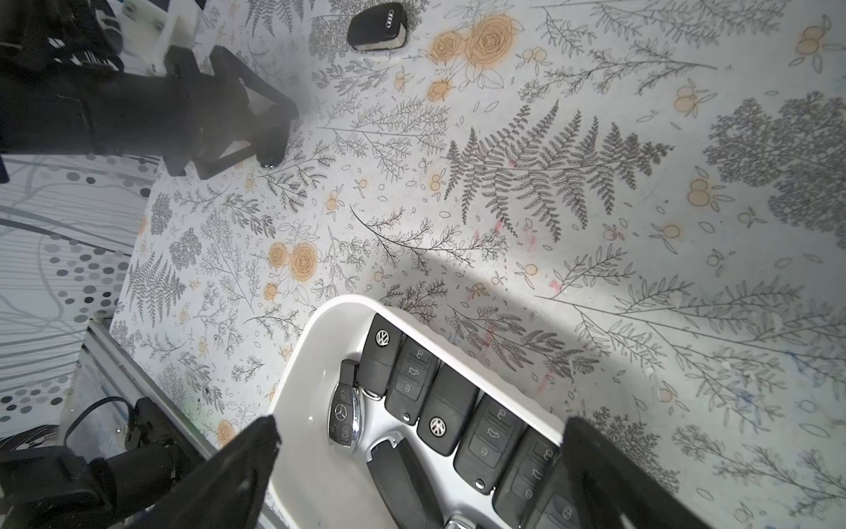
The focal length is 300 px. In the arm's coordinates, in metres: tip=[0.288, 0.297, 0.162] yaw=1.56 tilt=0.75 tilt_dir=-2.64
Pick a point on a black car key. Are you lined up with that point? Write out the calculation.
Black car key: pixel (444, 415)
Spot straight below the gripper: (479, 384)
Gap right in the image: about -0.039 m
Gap up in the image: about -0.032 m
Image right, in the arm's axes = (cos(yaw), sin(yaw)) = (cos(1.56), sin(1.56)) = (0.011, 1.000)
Image up, in the arm's axes = (-sin(yaw), cos(yaw)) = (-1.000, 0.011)
Move = gap right * image right + gap up * image up = -0.039 * (0.011, 1.000) + (-0.032) * (-1.000, 0.011) = (0.032, -0.039) m
Goal = tip + move = (0.288, 0.297) + (0.032, -0.039) = (0.320, 0.258) m
Distance to move = sqrt(0.032^2 + (-0.039)^2) = 0.050 m
Lined up (within 0.02 m)? 0.050 >= 0.02, so no
